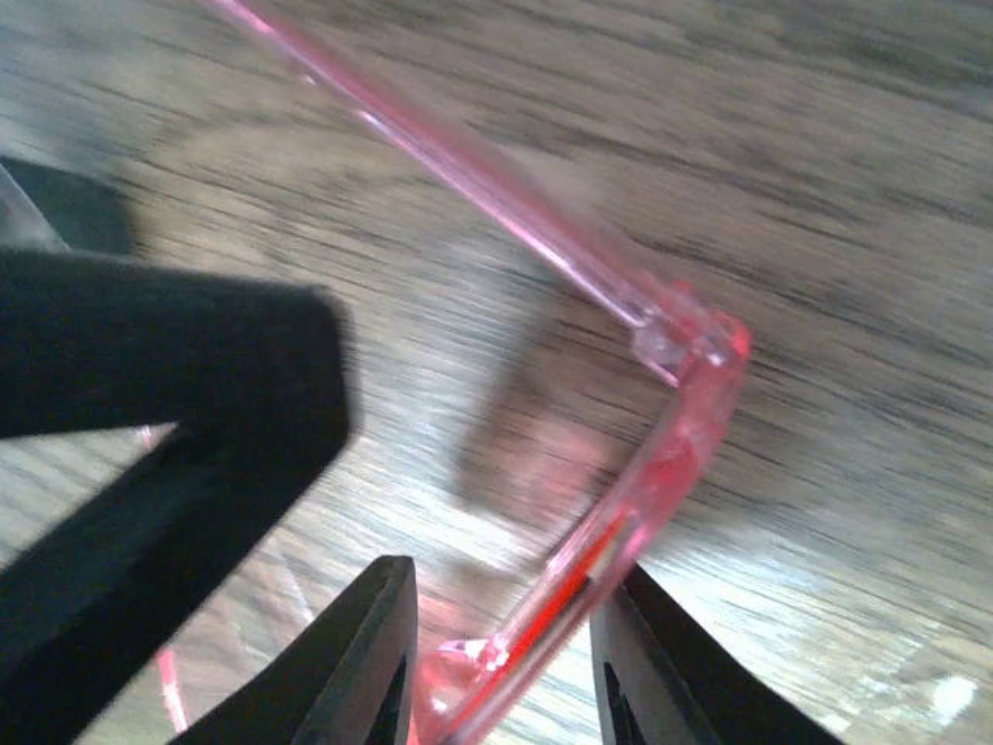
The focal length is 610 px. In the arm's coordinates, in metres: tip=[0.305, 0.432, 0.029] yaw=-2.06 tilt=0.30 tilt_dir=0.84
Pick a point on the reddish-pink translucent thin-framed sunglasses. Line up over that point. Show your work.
Reddish-pink translucent thin-framed sunglasses: pixel (683, 373)
Spot straight below the gripper: (524, 542)
Offset right in the image: about 0.023 m
Offset up in the image: about 0.035 m
Image right, in the arm's axes = (cos(yaw), sin(yaw)) = (cos(-2.06), sin(-2.06)) = (-0.470, -0.883)
Image up, in the arm's axes = (-sin(yaw), cos(yaw)) = (0.883, -0.470)
Move = offset right * image right + offset up * image up = 0.023 * (-0.470, -0.883) + 0.035 * (0.883, -0.470) = (0.020, -0.037) m
New position = tip + move = (0.305, 0.432) + (0.020, -0.037) = (0.325, 0.395) m
Length of the move = sqrt(0.020^2 + (-0.037)^2) = 0.042 m
Lined up before the move (within 0.02 m)? 0.042 >= 0.02, so no
